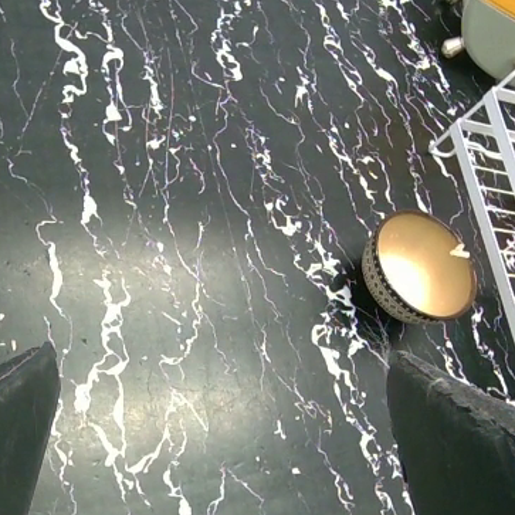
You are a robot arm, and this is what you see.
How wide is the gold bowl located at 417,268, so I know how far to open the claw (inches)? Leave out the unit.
4.3
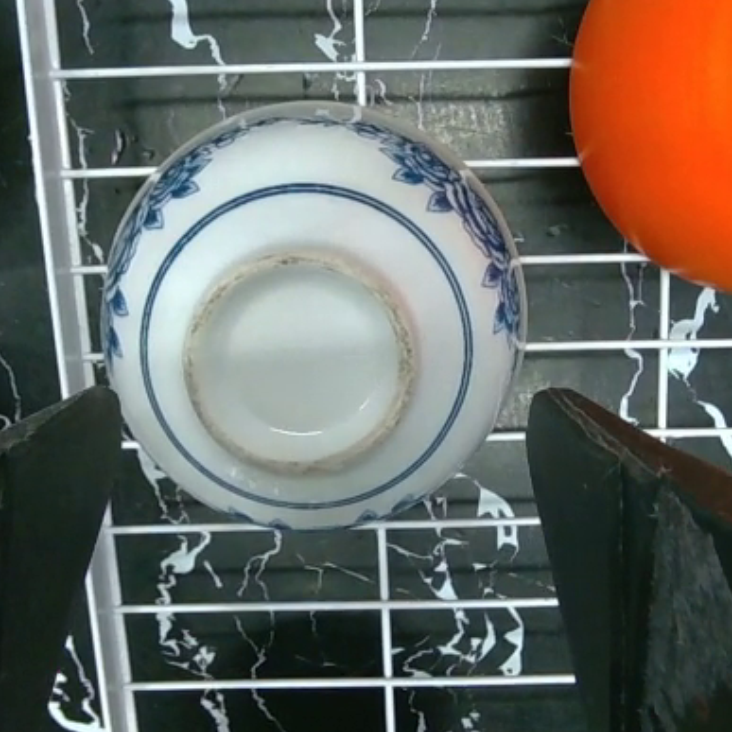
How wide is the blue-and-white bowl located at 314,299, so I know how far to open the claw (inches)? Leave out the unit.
4.0
